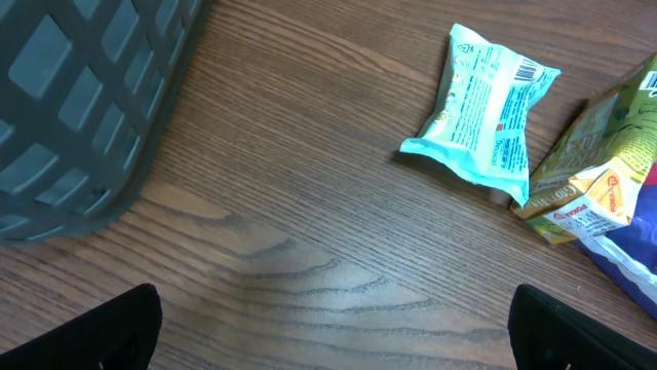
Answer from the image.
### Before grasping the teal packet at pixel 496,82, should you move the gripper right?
Yep.

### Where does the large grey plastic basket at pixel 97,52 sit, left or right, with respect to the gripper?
Left.

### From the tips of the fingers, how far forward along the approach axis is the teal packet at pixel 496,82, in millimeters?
Approximately 172 millimeters.

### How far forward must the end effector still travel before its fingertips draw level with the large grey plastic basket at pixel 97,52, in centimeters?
Approximately 6.0 centimeters.

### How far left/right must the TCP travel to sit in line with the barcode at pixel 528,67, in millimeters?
Right by 144 millimeters.

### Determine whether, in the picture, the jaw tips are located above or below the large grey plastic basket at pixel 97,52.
Below.

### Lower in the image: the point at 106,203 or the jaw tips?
The jaw tips.

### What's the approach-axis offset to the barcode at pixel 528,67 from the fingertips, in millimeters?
Approximately 183 millimeters.

